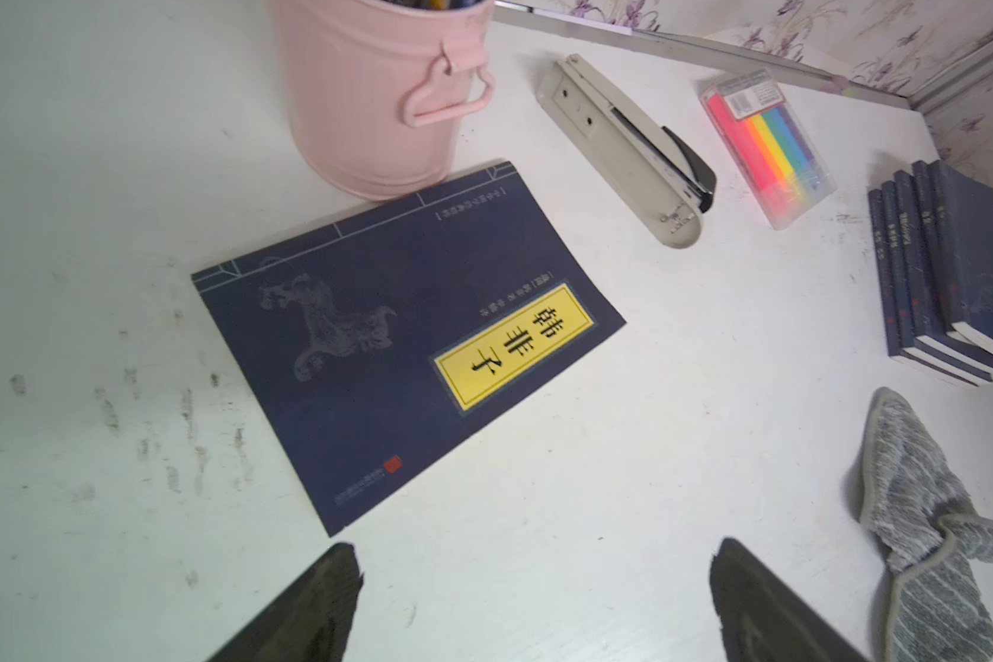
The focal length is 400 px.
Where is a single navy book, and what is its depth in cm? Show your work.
Location: (395, 329)
Endpoints: (260, 406), (564, 244)
Size in pixels = √((564 - 260)² + (406 - 244)²) = 344 px
Physical size ≈ 18.3 cm
Distance from the camera = focal length × physical size / size in pixels = 400 × 18.3 / 344 = 21.3 cm
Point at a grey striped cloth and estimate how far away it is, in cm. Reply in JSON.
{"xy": [925, 527], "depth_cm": 30.5}
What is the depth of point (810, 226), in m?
0.40
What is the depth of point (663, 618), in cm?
24.0
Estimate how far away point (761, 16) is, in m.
0.43
